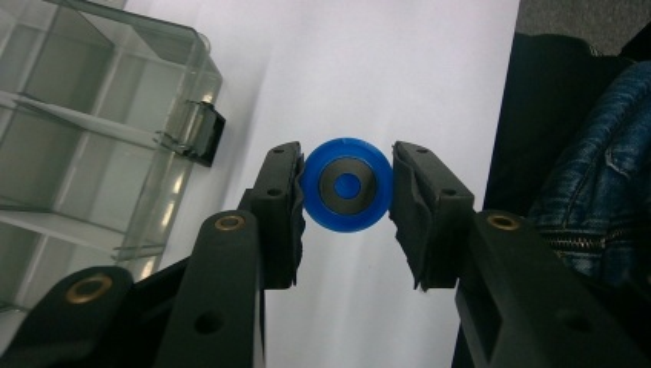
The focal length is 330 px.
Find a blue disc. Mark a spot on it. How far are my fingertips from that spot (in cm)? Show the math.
Where the fingertips would meet: at (340, 169), depth: about 10.8 cm
Blue disc: at (346, 181), depth: about 9.5 cm
Forward = object depth - fingertip depth = 9.5 - 10.8 = -1.3 cm
Right of the fingertips: about 0.1 cm
Down from the fingertips: about 0.4 cm
Total distance = sqrt(forward^2 + right^2 + down^2) = sqrt((-1.3)^2 + 0.1^2 + 0.4^2) = 1.4 cm
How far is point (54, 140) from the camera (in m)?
0.162
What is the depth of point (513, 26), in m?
0.188
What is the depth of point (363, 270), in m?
0.168
